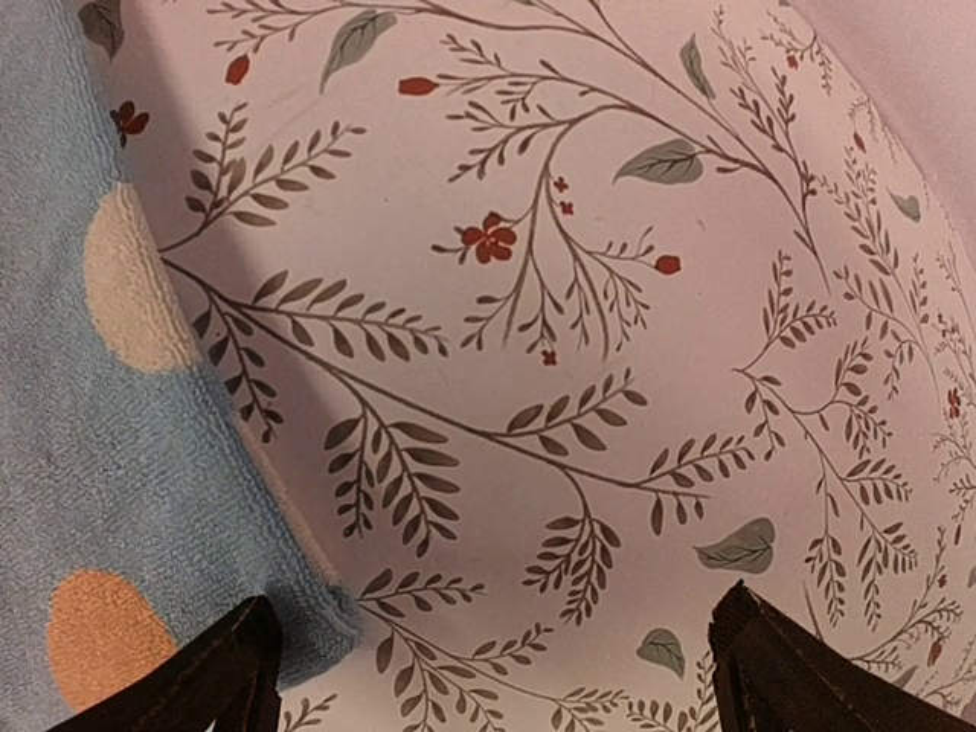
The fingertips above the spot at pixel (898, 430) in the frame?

No.

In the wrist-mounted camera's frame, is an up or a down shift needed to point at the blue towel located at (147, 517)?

Direction: up.

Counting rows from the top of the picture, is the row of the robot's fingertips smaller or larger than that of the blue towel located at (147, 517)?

The row number is larger for the robot's fingertips.

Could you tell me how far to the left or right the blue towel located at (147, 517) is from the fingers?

Close to 2.9 in to the left.

